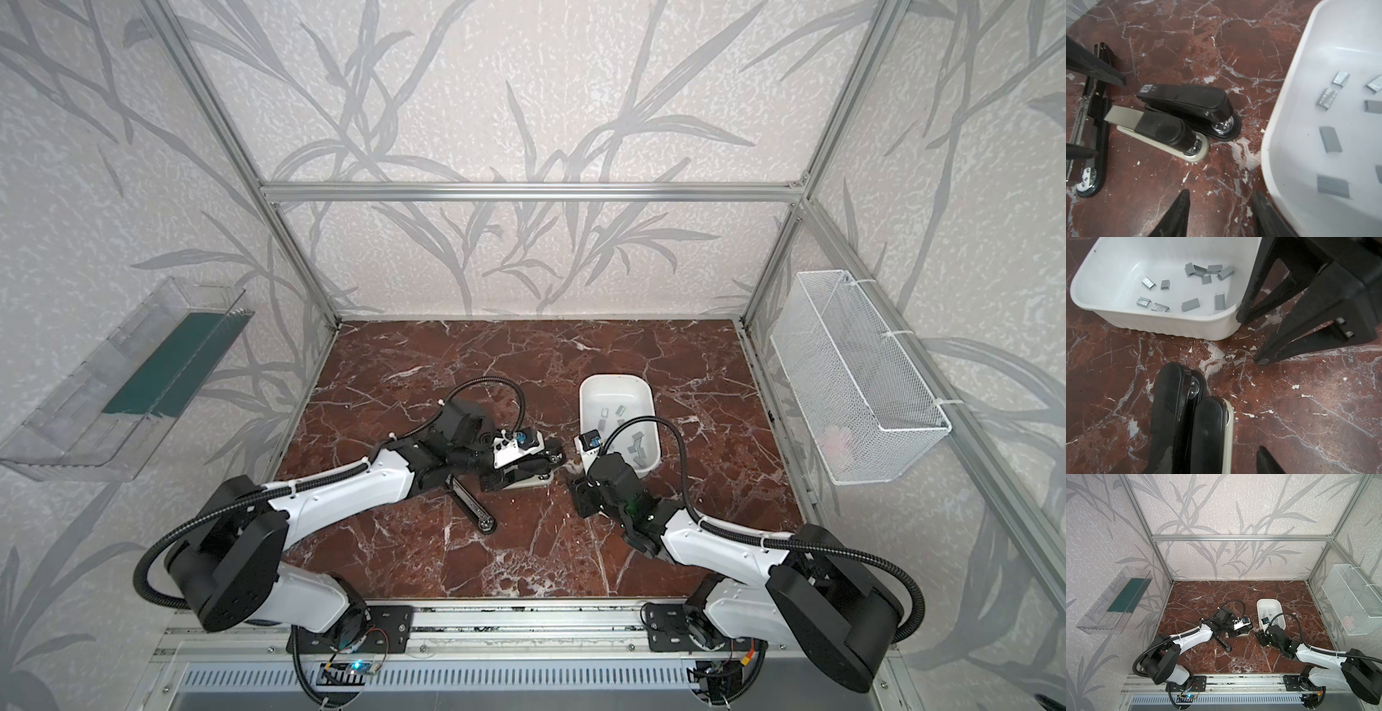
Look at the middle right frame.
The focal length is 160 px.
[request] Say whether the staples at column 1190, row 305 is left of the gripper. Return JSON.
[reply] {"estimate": true}
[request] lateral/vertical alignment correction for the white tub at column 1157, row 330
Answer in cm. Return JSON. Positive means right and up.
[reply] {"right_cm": -7.5, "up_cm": 2.1}
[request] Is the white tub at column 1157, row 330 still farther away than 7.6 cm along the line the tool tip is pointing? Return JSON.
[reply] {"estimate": true}
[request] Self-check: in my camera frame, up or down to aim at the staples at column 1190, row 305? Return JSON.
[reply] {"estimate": "up"}
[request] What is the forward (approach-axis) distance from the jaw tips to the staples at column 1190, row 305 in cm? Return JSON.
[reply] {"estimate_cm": 20.3}
